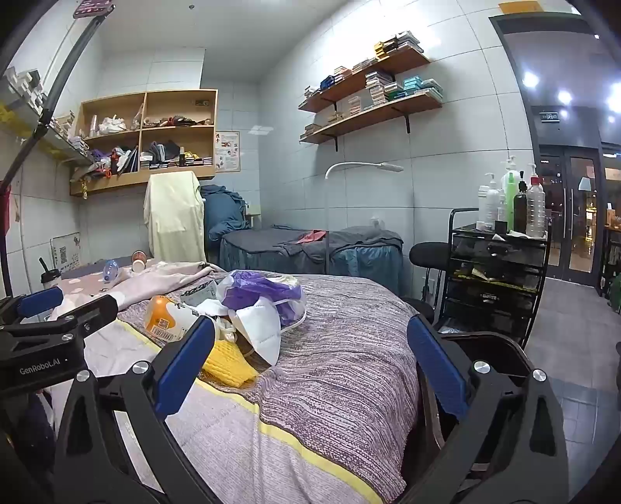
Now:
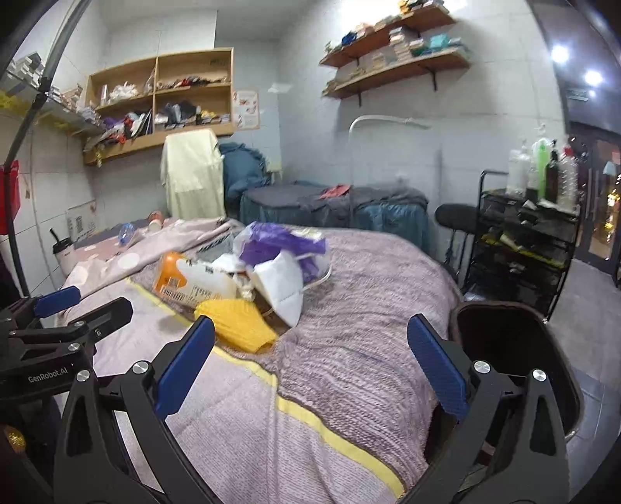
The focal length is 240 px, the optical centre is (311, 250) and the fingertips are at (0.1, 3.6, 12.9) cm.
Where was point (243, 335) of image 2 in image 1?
[227, 371]
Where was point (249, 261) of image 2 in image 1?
[231, 306]
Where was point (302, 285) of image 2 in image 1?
[280, 328]
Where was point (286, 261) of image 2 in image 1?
[265, 306]
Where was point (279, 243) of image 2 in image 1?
[258, 290]
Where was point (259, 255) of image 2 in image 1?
[241, 301]
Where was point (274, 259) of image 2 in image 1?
[254, 305]
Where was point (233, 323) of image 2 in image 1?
[218, 361]
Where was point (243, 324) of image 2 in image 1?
[227, 362]
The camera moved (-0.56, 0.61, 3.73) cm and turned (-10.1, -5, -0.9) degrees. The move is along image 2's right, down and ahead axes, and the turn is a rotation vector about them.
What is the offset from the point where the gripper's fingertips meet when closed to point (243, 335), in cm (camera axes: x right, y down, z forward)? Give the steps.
Same point in image 1: (227, 371)
Lens distortion: too large to triangulate
Estimated depth ~ 24.7 cm
Right of the camera ~ -7.7 cm
Down from the camera ~ 9.4 cm
Offset = (right, down, depth) - fingertips = (-7.7, 9.4, 24.7) - (0.1, 3.6, 12.9) = (-7.8, 5.8, 11.8) cm
Between the fingers? no
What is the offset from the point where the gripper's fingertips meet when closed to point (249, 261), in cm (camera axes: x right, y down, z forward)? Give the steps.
Same point in image 1: (231, 306)
Lens distortion: small
With the camera's turn undone = (231, 306) rotated by (10.1, 5, 0.9) degrees = (255, 261)
Disparity in x = 255 - 249 = 6 px, too small to triangulate
Estimated depth ~ 35.8 cm
Right of the camera ~ -9.5 cm
Down from the camera ~ 1.7 cm
Offset = (right, down, depth) - fingertips = (-9.5, 1.7, 35.8) - (0.1, 3.6, 12.9) = (-9.6, -1.9, 22.9) cm
Between the fingers? no
